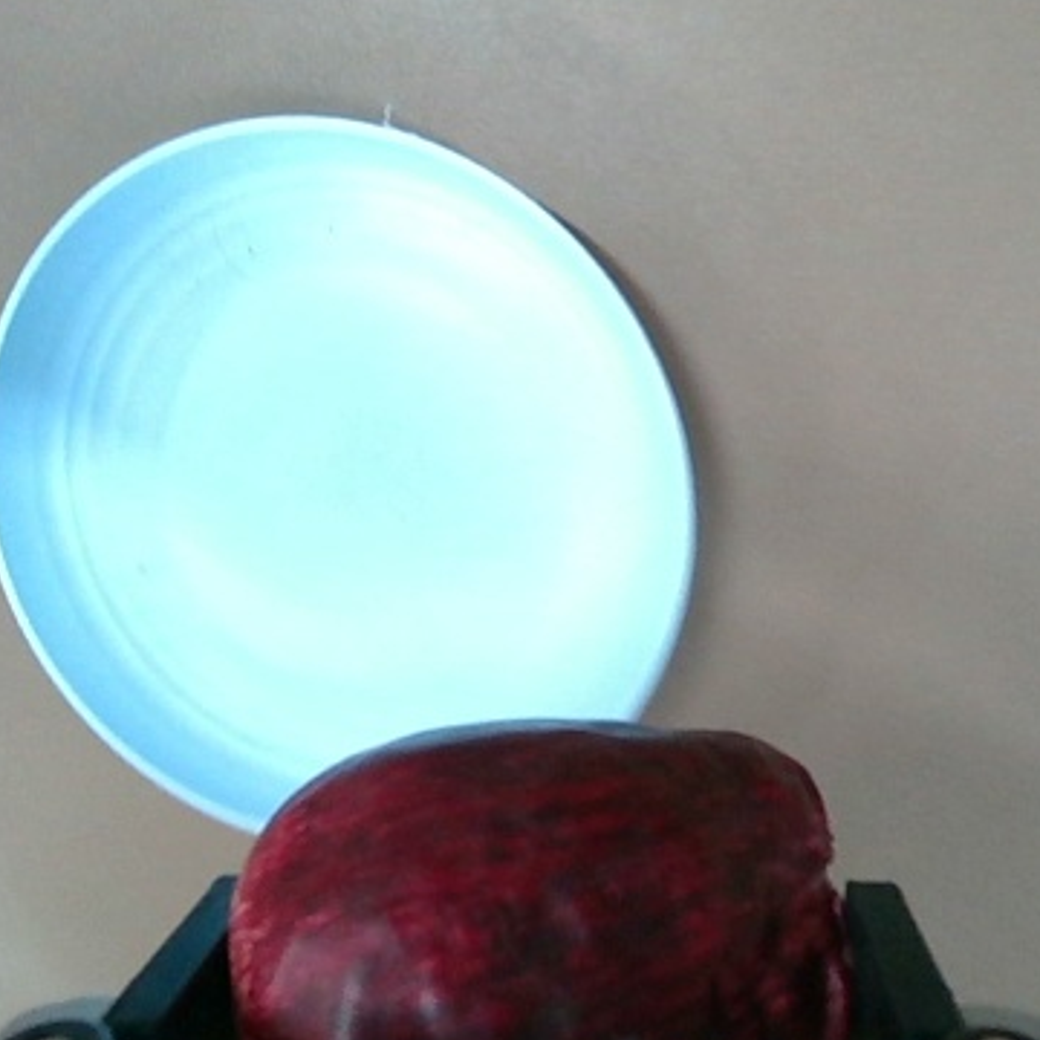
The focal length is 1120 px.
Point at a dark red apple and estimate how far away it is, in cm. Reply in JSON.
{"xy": [544, 969], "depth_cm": 11.8}
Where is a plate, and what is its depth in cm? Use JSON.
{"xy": [333, 449], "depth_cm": 31.3}
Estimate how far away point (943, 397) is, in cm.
29.1
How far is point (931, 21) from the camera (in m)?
0.269
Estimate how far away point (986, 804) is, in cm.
31.7
